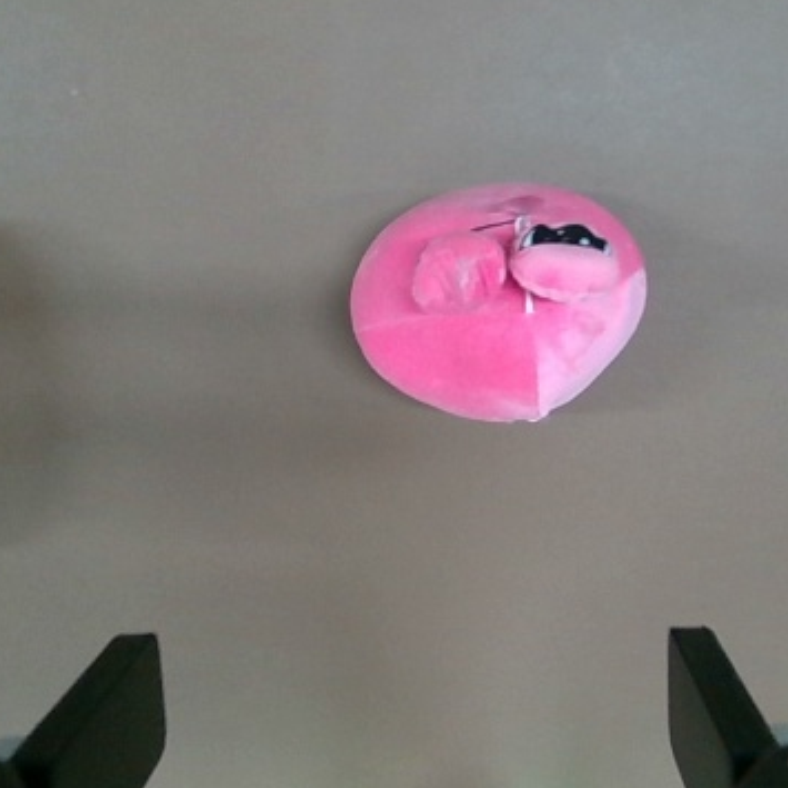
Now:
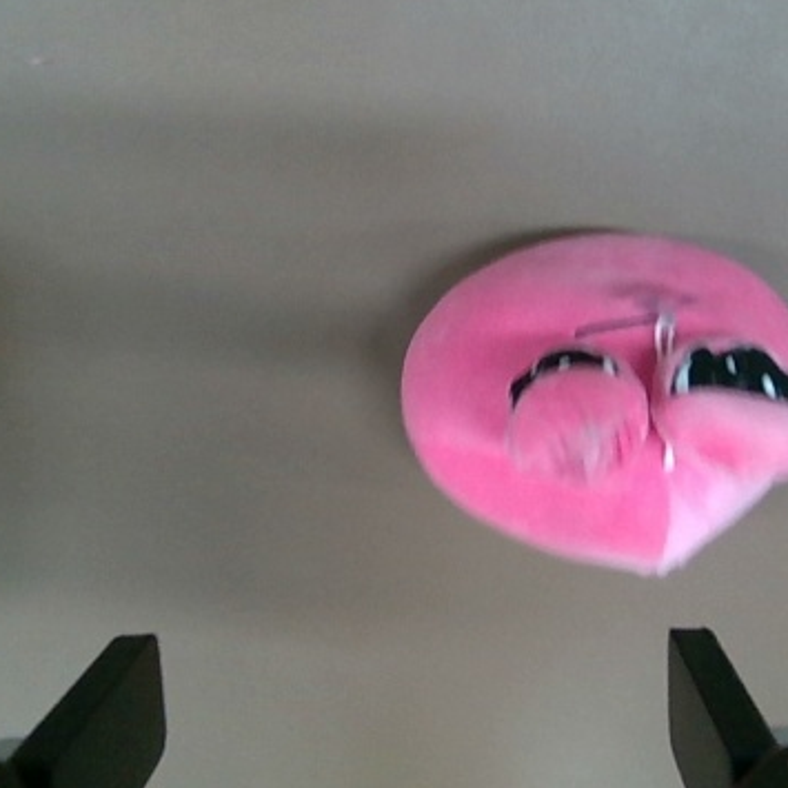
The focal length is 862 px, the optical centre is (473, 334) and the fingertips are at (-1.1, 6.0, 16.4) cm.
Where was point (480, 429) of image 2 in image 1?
[402, 305]
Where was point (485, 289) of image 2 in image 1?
[401, 216]
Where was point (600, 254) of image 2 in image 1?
[483, 191]
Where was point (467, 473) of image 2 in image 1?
[397, 345]
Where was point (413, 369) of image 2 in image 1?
[357, 282]
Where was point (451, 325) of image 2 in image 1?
[380, 245]
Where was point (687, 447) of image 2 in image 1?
[530, 282]
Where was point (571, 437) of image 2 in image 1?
[451, 269]
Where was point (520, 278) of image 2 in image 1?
[427, 209]
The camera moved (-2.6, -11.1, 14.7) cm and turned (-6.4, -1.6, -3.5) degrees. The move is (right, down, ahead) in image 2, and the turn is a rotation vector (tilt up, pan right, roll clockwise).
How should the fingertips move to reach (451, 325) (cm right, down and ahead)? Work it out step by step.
In image 1: (380, 245)
Lens distortion: small
With the camera's turn undone = (380, 245) rotated by (6.4, 1.6, 3.5) degrees = (411, 142)
Parallax in y = 142 - 325 = -183 px
Pixels from centre = 142 - 334 = -192 px
Depth = (focal length × move down - pixels from centre × move ahead) / parallax = (862 × (-11.1) - (-192) × 14.7) / (-183) = (-9568.2 - (-2822.4)) / (-183) = -6745.8 / (-183) = 36.9 cm
Right of the camera = (x - centre x) × depth / focal length = (451 - 473) × 36.9 / 862 = -0.9 cm
Down from the camera = (y - centre y) × depth / focal length = (325 - 334) × 36.9 / 862 = -0.4 cm
From the fingertips = (right, down, depth) - fingertips = (-0.9, -0.4, 36.9) - (-1.1, 6.0, 16.4) = (0.2, -6.4, 20.5) cm
Would closing now pinch that exact spot? no
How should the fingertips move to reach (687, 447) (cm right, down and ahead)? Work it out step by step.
In image 1: (530, 282)
Lens distortion: small
With the camera's turn undone = (530, 282) rotated by (6.4, 1.6, 3.5) degrees = (561, 189)
Parallax in y = 189 - 447 = -258 px
Pixels from centre = 189 - 334 = -145 px
Depth = (focal length × move down - pixels from centre × move ahead) / parallax = (862 × (-11.1) - (-145) × 14.7) / (-258) = (-9568.2 - (-2131.5)) / (-258) = -7436.7 / (-258) = 28.8 cm
Right of the camera = (x - centre x) × depth / focal length = (687 - 473) × 28.8 / 862 = 7.1 cm
Down from the camera = (y - centre y) × depth / focal length = (447 - 334) × 28.8 / 862 = 3.8 cm
From the fingertips = (right, down, depth) - fingertips = (7.1, 3.8, 28.8) - (-1.1, 6.0, 16.4) = (8.2, -2.2, 12.4) cm
Would closing now pinch that exact spot? no
